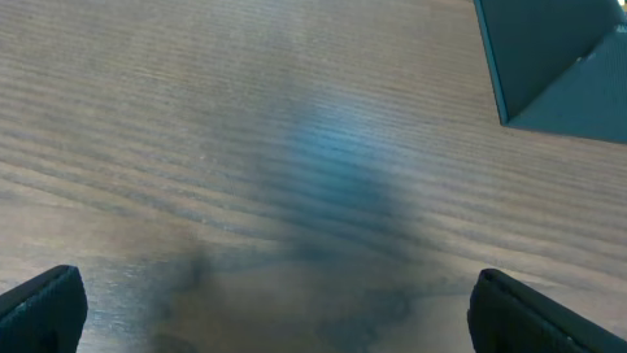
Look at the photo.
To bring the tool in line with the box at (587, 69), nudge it right.
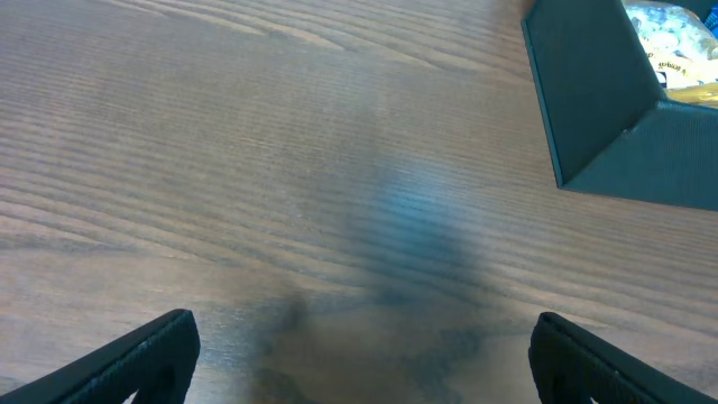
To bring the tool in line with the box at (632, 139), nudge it right.
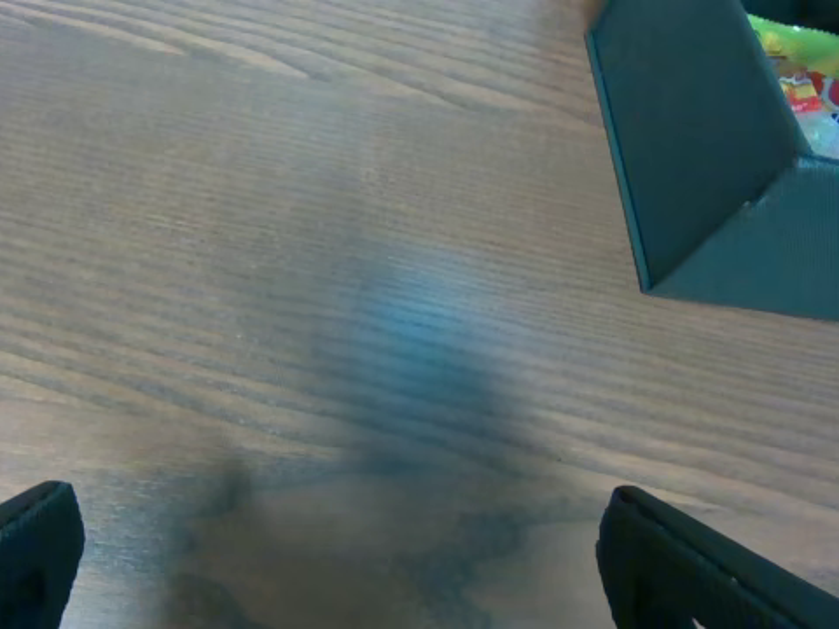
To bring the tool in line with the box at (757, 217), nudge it right.
